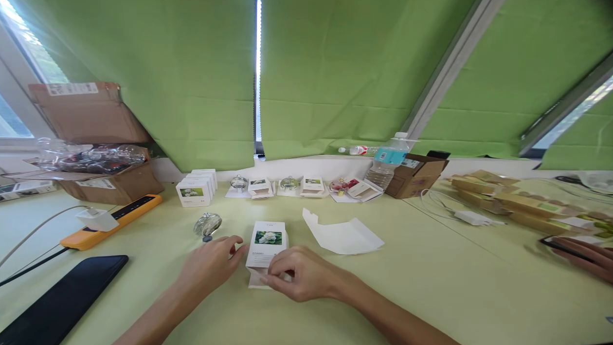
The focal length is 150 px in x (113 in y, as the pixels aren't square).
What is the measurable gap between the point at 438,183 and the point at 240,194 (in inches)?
38.52

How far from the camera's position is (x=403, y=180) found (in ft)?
2.195

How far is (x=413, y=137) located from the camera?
82.6 cm

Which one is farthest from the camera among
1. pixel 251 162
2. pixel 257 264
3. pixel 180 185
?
pixel 251 162

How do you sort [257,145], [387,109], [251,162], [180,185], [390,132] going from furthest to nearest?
1. [390,132]
2. [387,109]
3. [257,145]
4. [251,162]
5. [180,185]

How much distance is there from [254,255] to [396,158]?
0.576m

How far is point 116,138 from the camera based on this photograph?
0.351m

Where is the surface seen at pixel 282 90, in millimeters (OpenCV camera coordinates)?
(-84, -363, 493)

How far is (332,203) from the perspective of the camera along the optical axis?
1.929ft

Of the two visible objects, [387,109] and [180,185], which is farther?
[387,109]

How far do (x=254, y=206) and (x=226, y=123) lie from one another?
403 mm

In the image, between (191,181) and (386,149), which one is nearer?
(191,181)

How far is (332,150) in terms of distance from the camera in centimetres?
77.4

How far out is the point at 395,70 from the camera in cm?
64.1

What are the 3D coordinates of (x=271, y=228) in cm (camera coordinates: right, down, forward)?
(-9.1, 18.5, 37.6)

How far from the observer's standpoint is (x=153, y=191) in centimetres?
43.7

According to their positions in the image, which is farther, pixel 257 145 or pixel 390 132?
pixel 390 132

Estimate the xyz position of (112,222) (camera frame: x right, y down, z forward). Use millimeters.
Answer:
(-460, 160, 274)

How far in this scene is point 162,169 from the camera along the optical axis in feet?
1.621

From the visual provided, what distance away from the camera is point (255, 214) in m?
0.454

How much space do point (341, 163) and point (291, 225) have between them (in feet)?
1.373

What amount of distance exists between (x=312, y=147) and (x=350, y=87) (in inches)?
12.48

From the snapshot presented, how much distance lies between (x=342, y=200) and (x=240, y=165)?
1.419ft
